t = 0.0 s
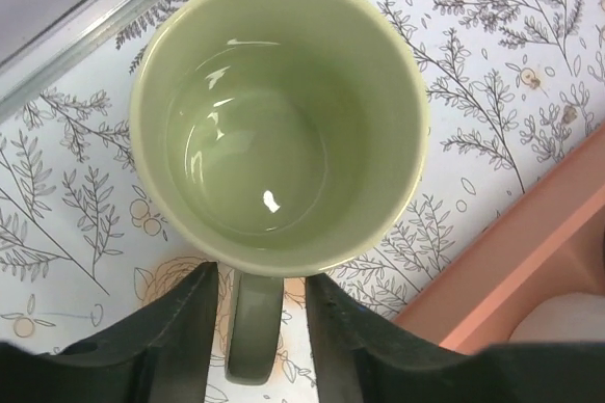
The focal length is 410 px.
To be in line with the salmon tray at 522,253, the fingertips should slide 0.119 m to the right.
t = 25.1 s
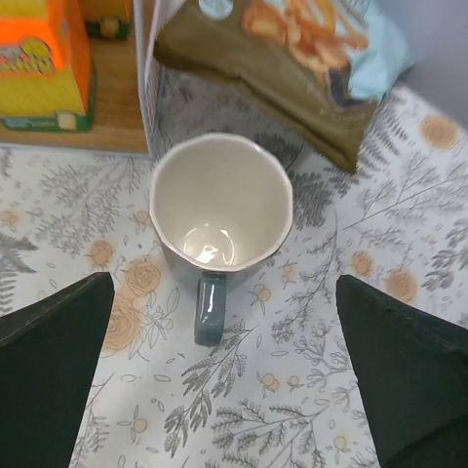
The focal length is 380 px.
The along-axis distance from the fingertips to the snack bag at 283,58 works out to 0.190 m.
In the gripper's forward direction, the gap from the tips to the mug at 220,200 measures 0.108 m.
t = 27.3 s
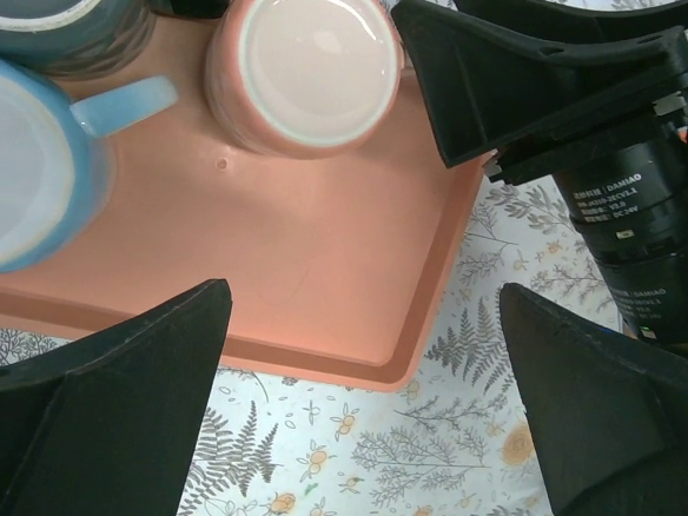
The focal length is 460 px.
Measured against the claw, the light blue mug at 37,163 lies left.
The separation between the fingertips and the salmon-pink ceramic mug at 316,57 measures 0.109 m.
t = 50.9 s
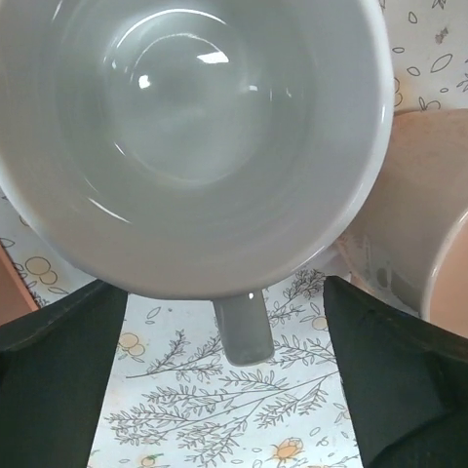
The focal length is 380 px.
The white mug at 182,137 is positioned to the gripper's left.
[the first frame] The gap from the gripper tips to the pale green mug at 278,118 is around 0.071 m.
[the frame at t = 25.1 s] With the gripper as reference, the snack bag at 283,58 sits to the right.
